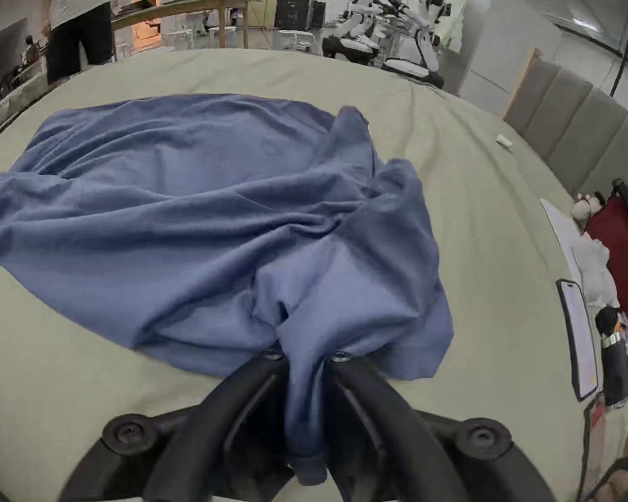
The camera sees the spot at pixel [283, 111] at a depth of 23.7 cm.
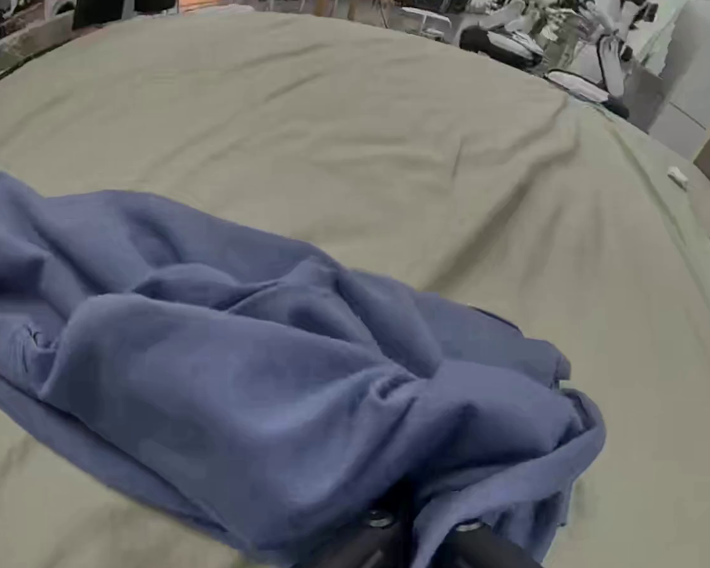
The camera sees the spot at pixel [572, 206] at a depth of 28.2 cm.
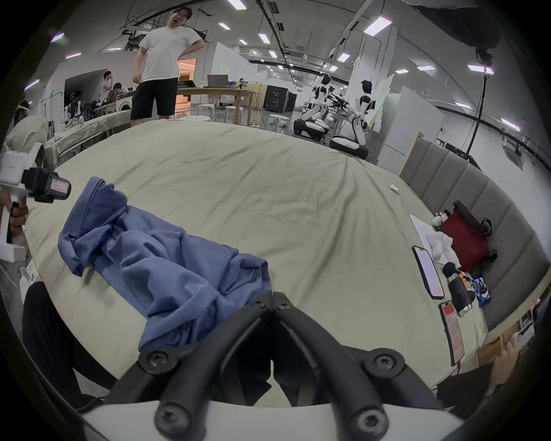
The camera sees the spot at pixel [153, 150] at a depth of 45.8 cm.
